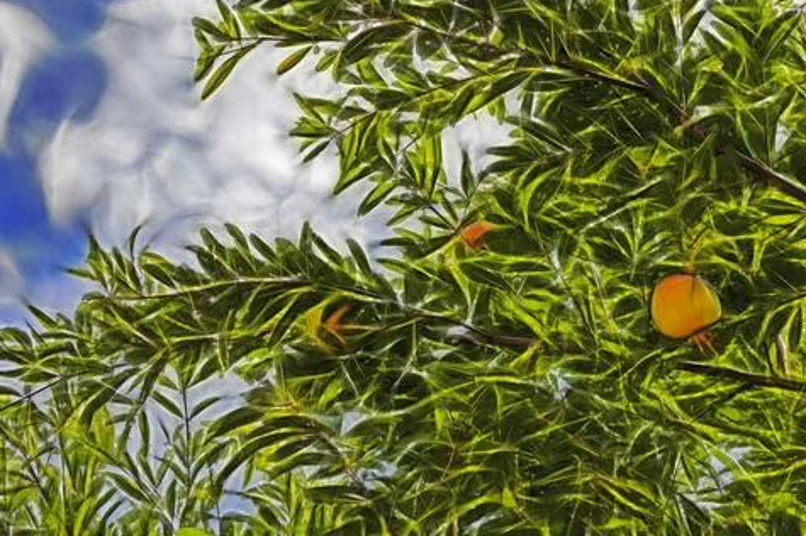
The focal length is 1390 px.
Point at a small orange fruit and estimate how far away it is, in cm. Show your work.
Location: (686, 307)
Edges: (660, 282), (711, 348)
Size in pixels = sqrt((711 - 660)^2 + (348 - 282)^2) = 83 px
Real size ≈ 6.9 cm
Distance from the camera = focal length * real size / size in pixels = 1390 * 6.9 / 83 = 115.6 cm
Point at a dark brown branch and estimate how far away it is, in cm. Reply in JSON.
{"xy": [671, 362], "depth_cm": 117.5}
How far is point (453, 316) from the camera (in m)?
1.226
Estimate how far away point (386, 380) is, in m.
1.227
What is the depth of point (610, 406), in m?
1.203
